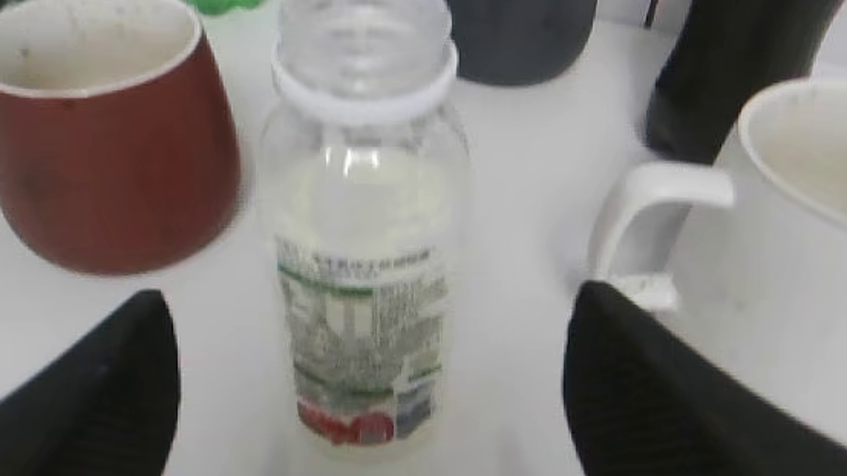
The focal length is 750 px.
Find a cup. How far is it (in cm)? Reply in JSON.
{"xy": [77, 75], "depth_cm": 29.6}
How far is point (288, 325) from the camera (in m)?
0.191
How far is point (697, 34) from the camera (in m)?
0.297
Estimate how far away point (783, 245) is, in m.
0.195
